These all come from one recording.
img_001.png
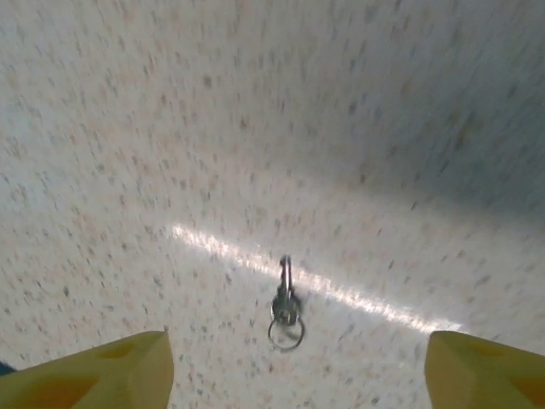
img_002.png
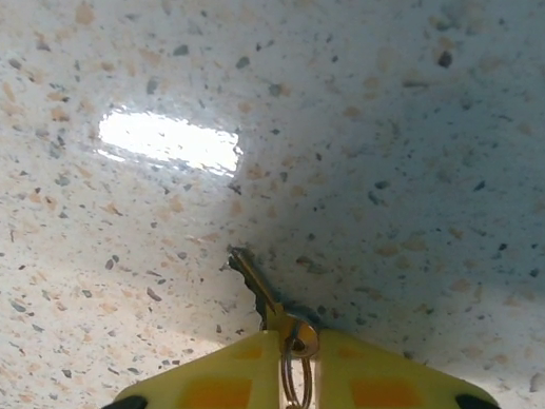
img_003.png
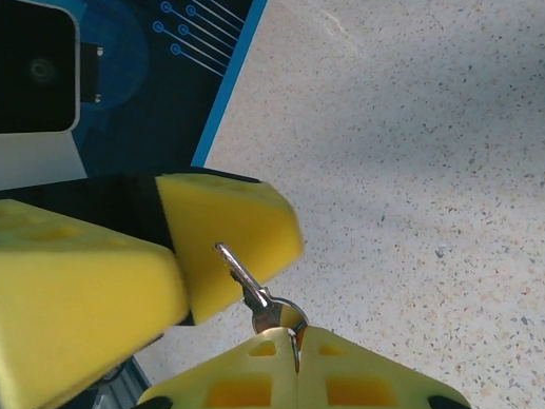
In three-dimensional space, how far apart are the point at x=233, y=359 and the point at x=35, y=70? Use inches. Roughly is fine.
roughly 5 inches
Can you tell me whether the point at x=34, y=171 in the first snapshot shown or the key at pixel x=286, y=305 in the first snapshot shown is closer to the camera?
the key at pixel x=286, y=305 in the first snapshot shown
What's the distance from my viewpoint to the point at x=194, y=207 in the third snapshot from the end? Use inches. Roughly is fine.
roughly 7 inches
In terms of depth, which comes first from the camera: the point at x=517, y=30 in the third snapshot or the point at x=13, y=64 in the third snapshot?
the point at x=13, y=64 in the third snapshot
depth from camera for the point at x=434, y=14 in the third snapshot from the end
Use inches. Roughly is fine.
roughly 6 inches
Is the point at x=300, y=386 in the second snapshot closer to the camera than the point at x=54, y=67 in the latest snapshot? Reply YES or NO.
YES
